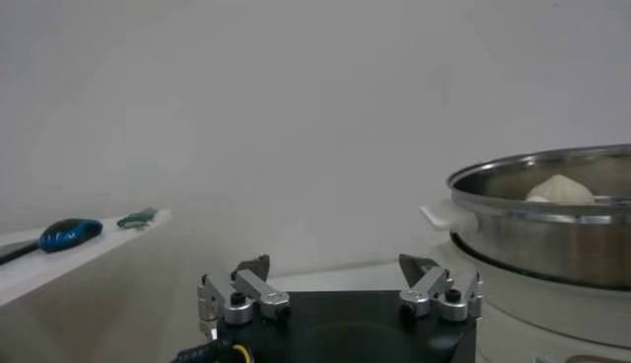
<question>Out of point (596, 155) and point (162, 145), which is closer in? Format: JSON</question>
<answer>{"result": "point (596, 155)"}</answer>
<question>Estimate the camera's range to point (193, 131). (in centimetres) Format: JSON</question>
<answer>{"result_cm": 68.6}</answer>
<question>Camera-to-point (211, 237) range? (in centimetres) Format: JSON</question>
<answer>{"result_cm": 73.6}</answer>
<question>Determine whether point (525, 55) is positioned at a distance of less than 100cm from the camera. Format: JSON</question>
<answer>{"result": true}</answer>
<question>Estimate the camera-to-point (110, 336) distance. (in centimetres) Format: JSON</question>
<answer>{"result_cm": 80.8}</answer>
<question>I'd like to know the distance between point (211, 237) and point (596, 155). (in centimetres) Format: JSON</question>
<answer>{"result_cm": 71.8}</answer>
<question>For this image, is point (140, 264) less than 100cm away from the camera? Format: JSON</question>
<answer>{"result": true}</answer>
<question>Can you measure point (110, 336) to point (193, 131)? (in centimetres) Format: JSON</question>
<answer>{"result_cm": 57.2}</answer>
